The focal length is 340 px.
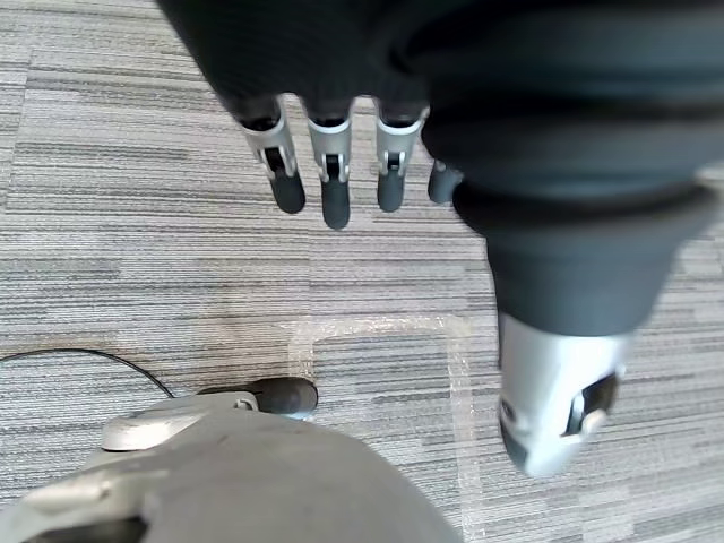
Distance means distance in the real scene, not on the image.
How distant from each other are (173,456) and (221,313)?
444mm

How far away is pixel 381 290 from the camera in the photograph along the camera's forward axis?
2.031ft

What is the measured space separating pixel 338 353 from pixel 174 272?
293 millimetres

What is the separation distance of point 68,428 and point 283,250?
39.1cm

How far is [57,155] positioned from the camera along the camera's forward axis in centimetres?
53.7

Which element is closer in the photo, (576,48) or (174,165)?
(576,48)

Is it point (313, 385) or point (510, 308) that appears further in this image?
point (313, 385)

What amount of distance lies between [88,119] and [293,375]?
531 millimetres

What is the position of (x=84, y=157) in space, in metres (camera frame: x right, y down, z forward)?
(-0.461, -0.197, 0.546)

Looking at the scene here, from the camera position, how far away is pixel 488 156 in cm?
4.9

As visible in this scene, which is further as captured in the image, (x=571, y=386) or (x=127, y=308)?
(x=127, y=308)

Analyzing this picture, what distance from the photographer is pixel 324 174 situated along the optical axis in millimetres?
163

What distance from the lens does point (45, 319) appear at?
0.50 m

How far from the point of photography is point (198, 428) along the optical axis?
0.623 feet

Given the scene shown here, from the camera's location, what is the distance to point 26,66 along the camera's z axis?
0.55 m

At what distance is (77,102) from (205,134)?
199mm

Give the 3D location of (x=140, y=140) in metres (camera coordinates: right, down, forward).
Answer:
(-0.385, -0.233, 0.568)

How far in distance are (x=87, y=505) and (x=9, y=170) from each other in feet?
2.15

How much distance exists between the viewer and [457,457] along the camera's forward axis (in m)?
0.60

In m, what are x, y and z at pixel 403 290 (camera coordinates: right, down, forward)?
(0.053, 0.015, 0.628)

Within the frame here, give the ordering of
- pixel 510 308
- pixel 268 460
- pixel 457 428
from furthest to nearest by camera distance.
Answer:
pixel 457 428, pixel 268 460, pixel 510 308

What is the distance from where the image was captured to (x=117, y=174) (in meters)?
0.55

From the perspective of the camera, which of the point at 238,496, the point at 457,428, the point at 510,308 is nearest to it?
the point at 510,308
